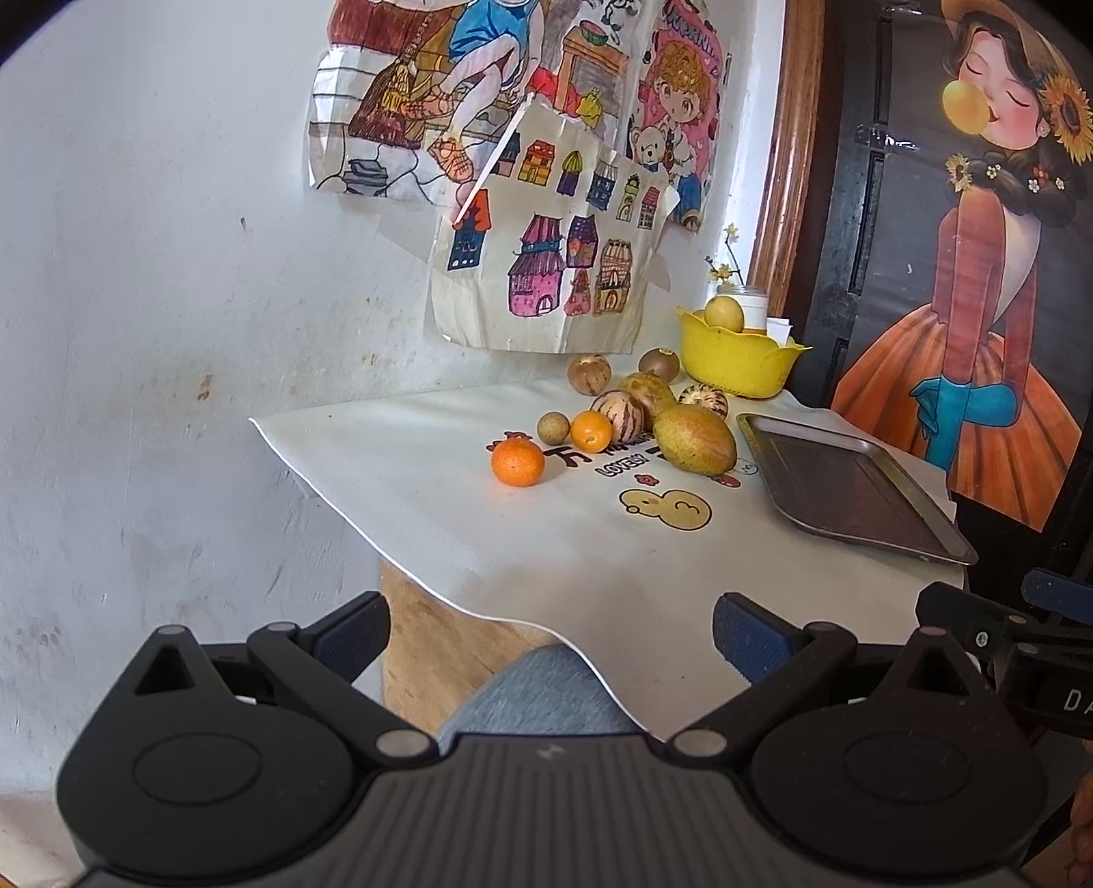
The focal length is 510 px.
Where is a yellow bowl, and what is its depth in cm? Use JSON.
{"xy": [749, 365], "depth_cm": 66.1}
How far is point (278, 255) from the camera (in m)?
0.306
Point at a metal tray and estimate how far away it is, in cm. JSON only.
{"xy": [837, 485], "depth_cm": 44.3}
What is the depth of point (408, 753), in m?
0.057
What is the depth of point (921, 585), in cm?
28.9
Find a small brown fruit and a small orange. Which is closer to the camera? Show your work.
Small brown fruit: pixel (589, 374), depth ≈ 54.5 cm
Small orange: pixel (518, 460), depth ≈ 31.3 cm
Depths: 31.3 < 54.5
Answer: small orange
